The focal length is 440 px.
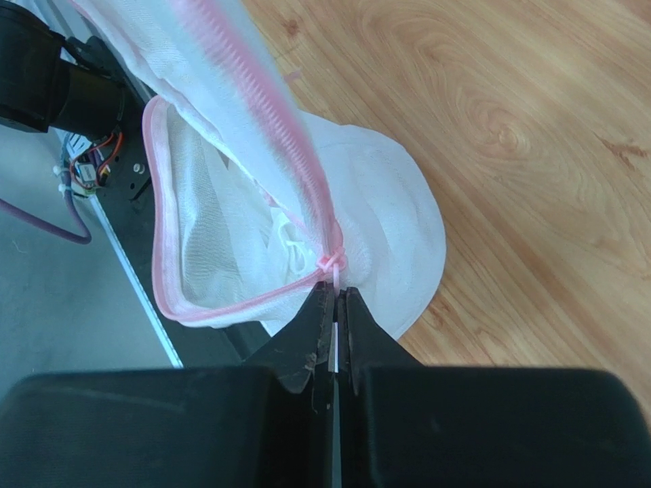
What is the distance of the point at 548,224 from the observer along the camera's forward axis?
9.91 inches

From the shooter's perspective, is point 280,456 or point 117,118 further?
point 117,118

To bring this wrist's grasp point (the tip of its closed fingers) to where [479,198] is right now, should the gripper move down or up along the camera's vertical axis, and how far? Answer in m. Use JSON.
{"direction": "up", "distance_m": 0.046}

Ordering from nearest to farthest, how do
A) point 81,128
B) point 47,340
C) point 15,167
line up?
point 81,128 < point 47,340 < point 15,167

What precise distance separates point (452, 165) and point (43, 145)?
1.609ft

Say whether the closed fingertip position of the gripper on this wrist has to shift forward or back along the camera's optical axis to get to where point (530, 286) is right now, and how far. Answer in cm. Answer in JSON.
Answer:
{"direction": "forward", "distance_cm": 10.5}

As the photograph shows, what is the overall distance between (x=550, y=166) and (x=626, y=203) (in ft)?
0.146

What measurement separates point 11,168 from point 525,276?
2.002 feet

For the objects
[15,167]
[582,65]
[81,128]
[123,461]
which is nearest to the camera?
[123,461]

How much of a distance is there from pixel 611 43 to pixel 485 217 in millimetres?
120

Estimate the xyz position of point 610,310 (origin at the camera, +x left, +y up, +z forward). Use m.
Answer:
(-0.156, -0.036, 0.232)

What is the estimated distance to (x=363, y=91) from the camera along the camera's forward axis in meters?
0.320

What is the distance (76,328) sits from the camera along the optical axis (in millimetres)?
465

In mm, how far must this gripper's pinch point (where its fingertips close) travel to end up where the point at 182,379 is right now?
117

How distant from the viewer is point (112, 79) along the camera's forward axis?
437mm

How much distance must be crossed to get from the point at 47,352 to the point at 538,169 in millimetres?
518

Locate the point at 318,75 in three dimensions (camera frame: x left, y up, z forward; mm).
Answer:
(5, 132, 341)

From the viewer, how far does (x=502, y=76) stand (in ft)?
0.888

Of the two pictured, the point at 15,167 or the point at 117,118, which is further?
the point at 15,167

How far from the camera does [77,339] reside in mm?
463

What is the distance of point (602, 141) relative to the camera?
24.0cm

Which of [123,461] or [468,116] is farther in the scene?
[468,116]

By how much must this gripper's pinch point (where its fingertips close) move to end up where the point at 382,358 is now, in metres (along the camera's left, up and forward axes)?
(-0.006, -0.005, -0.067)

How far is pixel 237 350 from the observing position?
0.356 m

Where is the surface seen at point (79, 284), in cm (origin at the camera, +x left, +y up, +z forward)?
(25.9, -4.3, 46.8)

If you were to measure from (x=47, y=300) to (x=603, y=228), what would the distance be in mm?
539

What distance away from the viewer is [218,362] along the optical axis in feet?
1.196
